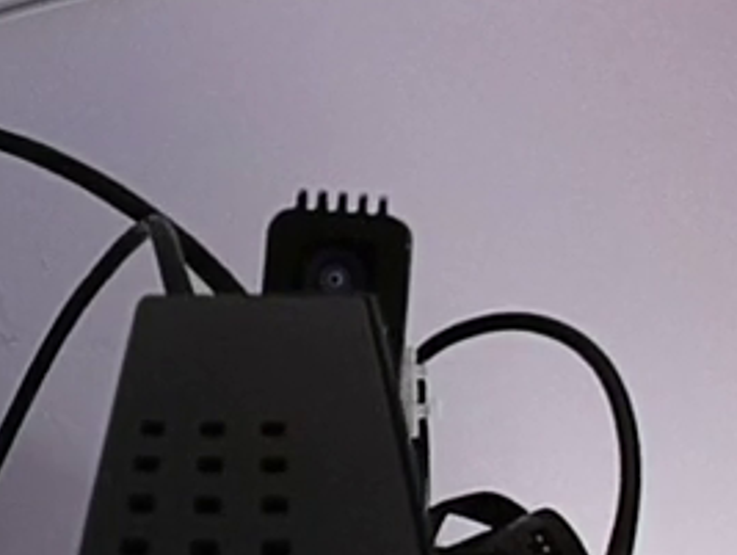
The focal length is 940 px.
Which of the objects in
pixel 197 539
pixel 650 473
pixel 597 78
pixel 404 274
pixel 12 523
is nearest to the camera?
pixel 197 539

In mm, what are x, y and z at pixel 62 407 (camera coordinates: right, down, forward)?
(-243, 103, 717)

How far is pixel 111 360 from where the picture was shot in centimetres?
73.2

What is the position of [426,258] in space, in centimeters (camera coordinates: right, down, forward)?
(5.0, -1.6, 80.5)

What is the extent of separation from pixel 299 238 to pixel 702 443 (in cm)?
71.7

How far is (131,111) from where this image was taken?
0.768 meters

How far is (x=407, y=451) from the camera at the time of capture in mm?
78

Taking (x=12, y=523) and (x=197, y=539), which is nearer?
(x=197, y=539)

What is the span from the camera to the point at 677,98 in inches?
35.41

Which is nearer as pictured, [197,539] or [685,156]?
[197,539]

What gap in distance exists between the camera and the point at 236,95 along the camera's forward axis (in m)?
0.791

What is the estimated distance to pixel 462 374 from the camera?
80.1 centimetres

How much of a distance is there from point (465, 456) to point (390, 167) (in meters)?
0.256

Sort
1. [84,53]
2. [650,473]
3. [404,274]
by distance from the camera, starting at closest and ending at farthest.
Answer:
[404,274], [84,53], [650,473]

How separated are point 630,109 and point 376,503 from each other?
0.869m

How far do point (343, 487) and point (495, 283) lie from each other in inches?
29.67

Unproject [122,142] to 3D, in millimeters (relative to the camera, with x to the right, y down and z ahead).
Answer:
(-204, -114, 763)

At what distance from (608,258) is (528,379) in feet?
0.456

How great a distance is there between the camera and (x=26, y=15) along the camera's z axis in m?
0.763

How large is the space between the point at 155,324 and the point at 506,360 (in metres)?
0.737

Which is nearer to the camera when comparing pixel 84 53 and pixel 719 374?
pixel 84 53

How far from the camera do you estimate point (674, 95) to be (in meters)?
0.899

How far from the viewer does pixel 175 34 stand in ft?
2.584
